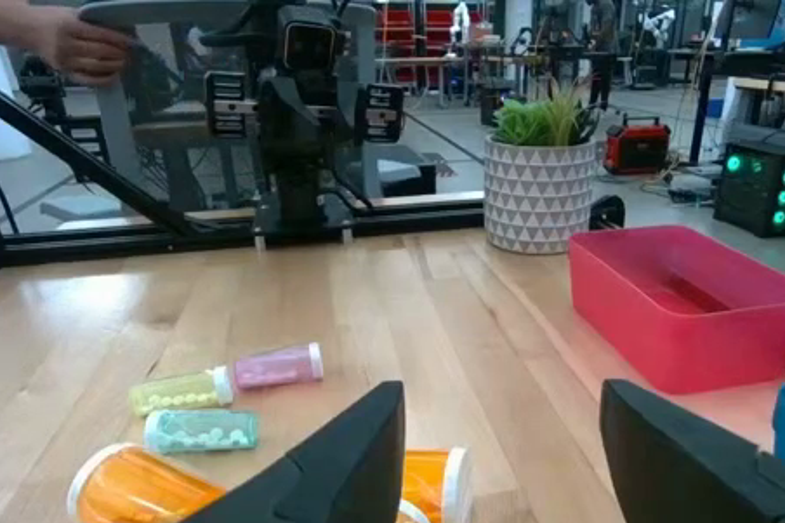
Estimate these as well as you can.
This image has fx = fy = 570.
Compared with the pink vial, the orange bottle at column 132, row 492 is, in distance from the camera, closer.
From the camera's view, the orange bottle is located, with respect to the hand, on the left.
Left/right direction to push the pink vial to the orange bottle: left.
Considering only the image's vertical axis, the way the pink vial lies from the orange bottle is up.
